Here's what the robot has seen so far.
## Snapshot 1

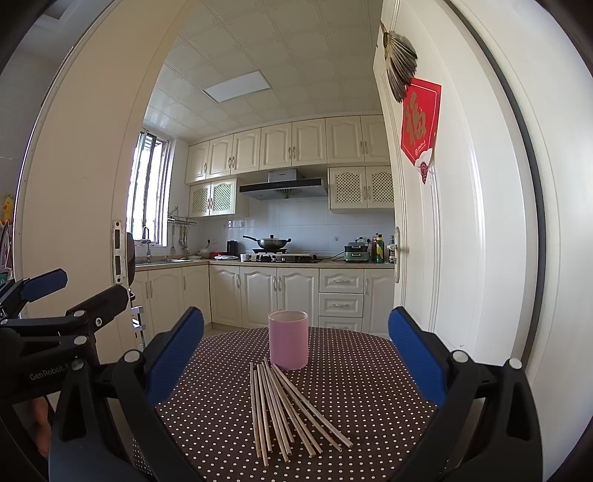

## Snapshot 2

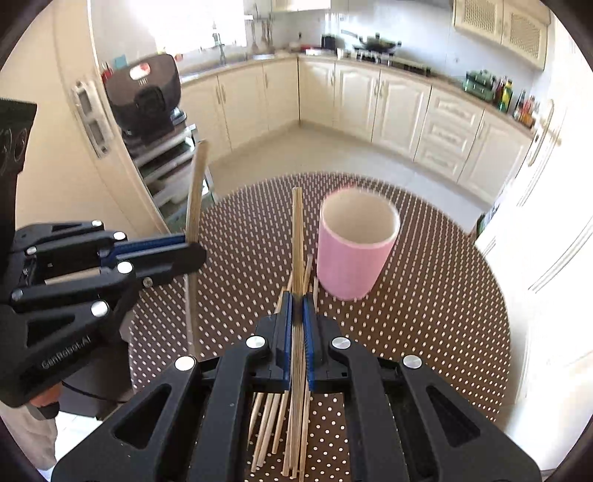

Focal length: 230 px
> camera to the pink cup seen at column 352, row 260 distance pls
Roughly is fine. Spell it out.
twenty centimetres
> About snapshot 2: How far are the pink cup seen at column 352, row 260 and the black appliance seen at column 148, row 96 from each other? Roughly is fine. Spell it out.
seventy-eight centimetres
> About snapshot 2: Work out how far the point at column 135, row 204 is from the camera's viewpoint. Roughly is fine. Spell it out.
thirty-four centimetres
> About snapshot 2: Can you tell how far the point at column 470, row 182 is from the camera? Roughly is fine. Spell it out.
one hundred thirty centimetres
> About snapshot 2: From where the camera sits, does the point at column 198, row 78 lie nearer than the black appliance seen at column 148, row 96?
no
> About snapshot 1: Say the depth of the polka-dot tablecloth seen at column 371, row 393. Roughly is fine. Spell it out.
thirty centimetres
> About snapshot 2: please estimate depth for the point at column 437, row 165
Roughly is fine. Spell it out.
one hundred forty-three centimetres
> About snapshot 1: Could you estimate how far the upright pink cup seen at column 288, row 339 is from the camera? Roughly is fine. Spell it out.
forty centimetres
